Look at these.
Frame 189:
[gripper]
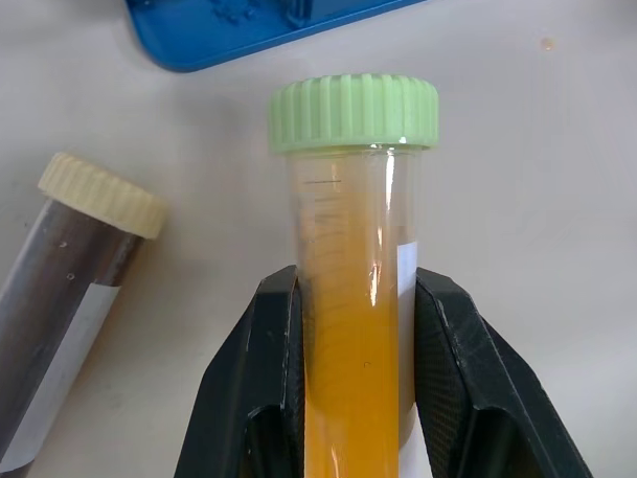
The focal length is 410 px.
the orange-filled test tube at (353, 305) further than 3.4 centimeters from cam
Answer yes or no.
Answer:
Yes
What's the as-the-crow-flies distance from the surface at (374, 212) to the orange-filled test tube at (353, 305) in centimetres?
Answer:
Approx. 1.8 centimeters
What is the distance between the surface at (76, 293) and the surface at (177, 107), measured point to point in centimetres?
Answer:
Approx. 6.8 centimeters
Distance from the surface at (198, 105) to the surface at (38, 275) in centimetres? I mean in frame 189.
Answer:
Approx. 7.2 centimeters
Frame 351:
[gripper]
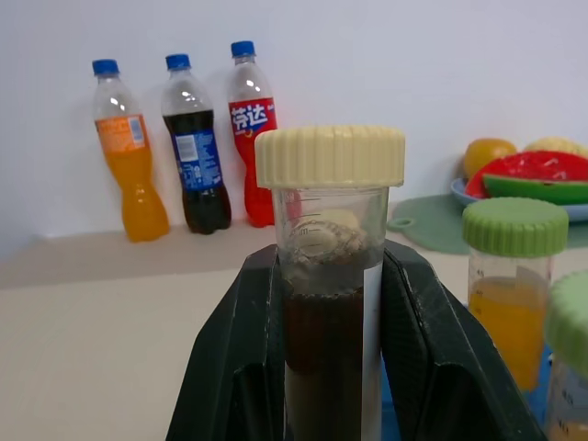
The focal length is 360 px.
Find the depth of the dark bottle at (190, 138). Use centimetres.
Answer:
Approx. 48.5 centimeters
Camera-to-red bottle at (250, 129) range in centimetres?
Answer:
Approx. 48.1 centimeters
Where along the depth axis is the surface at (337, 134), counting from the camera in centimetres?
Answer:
Approx. 6.9 centimeters
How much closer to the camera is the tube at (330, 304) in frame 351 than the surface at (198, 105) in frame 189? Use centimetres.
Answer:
6.3 centimeters
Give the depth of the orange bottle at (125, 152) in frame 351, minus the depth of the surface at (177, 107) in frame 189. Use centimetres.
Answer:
34.7 centimeters
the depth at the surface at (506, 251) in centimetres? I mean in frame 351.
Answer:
Approx. 12.7 centimeters
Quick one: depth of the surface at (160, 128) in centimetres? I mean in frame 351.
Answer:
Approx. 52.4 centimeters
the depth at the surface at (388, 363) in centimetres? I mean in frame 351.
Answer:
Approx. 7.9 centimeters
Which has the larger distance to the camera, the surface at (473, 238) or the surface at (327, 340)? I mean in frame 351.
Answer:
The surface at (473, 238)
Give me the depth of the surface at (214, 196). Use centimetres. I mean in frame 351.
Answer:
Approx. 51.7 centimeters
